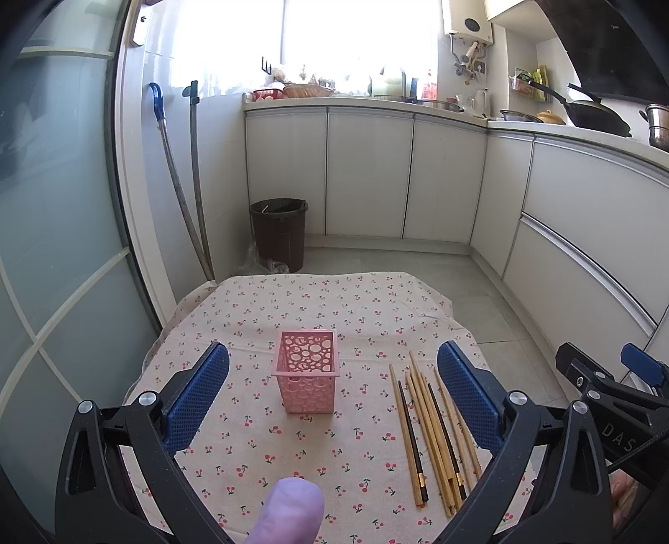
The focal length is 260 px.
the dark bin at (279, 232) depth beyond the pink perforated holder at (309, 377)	29.9 inches
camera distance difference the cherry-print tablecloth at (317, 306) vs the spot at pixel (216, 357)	17.0 inches
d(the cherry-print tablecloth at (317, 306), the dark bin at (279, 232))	23.1 inches
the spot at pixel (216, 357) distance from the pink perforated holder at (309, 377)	7.7 inches
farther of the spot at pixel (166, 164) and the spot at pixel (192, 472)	The spot at pixel (166, 164)
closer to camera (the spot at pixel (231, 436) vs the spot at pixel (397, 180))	The spot at pixel (231, 436)
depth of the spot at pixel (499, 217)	38.8 inches
